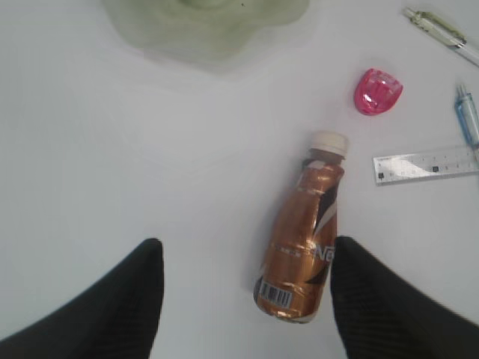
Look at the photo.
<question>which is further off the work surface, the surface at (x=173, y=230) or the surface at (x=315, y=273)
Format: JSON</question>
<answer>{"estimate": "surface at (x=315, y=273)"}</answer>
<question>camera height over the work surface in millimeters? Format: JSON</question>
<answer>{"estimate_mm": 358}</answer>
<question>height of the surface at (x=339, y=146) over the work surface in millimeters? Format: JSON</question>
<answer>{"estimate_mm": 42}</answer>
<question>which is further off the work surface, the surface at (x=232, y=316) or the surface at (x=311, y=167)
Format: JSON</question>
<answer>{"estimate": "surface at (x=311, y=167)"}</answer>
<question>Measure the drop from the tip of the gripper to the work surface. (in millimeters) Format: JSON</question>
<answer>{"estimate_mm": 238}</answer>
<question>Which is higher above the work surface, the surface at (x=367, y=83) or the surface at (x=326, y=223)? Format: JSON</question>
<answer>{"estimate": "surface at (x=326, y=223)"}</answer>
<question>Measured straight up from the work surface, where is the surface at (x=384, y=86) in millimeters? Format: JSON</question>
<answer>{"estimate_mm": 16}</answer>
